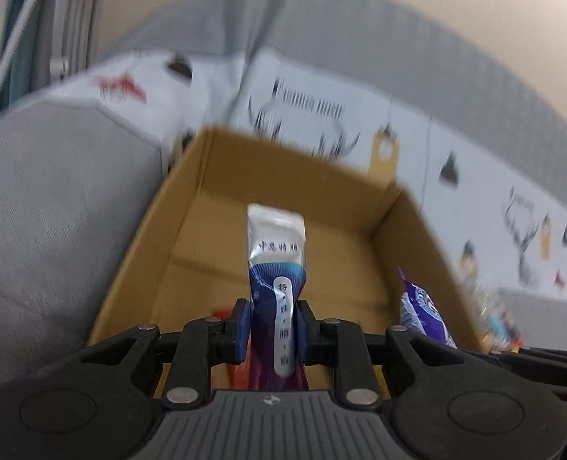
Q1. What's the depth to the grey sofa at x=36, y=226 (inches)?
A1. 5.6 inches.

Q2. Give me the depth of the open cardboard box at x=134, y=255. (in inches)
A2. 7.0 inches.

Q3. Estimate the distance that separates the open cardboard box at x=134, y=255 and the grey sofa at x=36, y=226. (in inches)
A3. 2.7 inches.

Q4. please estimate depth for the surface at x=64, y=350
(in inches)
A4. 5.3 inches.

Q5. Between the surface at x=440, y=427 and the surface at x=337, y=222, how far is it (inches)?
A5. 15.2 inches.

